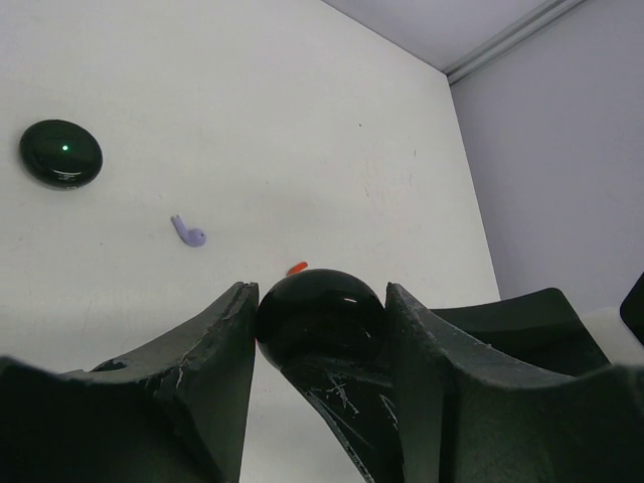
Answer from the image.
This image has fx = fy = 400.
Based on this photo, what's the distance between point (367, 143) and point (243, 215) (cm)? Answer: approximately 23.4 centimeters
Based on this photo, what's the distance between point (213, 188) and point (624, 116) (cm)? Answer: approximately 59.8 centimeters
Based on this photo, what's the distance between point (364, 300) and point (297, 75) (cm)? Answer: approximately 40.5 centimeters
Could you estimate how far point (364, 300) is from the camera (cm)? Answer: approximately 13.9 centimeters
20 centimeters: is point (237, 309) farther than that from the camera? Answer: nope
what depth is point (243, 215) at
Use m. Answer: approximately 0.370 meters
